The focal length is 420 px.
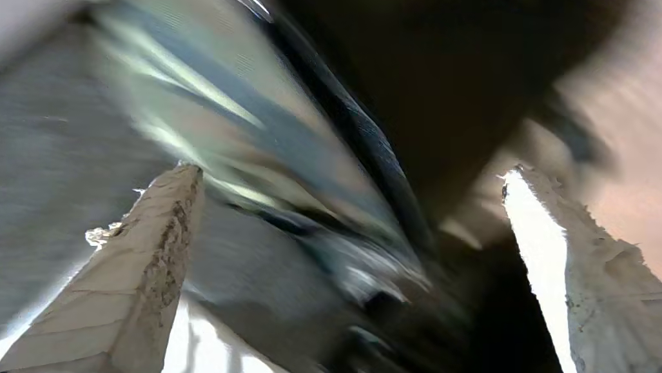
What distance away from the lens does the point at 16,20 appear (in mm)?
539

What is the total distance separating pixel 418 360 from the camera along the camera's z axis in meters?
0.474

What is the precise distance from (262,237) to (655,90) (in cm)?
67.2

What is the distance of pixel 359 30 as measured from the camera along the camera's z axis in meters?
0.160

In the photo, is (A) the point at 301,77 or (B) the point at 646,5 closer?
(A) the point at 301,77

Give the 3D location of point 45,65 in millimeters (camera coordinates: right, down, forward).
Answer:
(-423, -179, 609)

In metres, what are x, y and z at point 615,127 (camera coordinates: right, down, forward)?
(0.196, -0.041, 0.296)

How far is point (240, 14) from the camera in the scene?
0.500ft

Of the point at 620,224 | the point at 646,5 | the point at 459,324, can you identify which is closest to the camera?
the point at 646,5

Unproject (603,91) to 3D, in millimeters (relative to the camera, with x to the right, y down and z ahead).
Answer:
(179, -62, 282)

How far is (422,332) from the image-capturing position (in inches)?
20.23

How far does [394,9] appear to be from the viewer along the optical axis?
16.9cm

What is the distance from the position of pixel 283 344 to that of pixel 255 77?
79.9cm

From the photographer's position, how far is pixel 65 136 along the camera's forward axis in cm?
62.9

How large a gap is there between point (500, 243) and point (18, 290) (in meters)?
0.691

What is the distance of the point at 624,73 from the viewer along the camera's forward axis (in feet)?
0.870

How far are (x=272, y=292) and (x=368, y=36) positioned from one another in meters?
0.748

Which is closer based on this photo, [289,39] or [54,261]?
[289,39]

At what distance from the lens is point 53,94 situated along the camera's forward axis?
2.022 ft

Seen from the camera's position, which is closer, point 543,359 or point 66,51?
point 543,359

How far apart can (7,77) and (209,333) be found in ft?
1.746

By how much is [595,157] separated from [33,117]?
70.7 cm

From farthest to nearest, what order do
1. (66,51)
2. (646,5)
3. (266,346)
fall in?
1. (266,346)
2. (66,51)
3. (646,5)
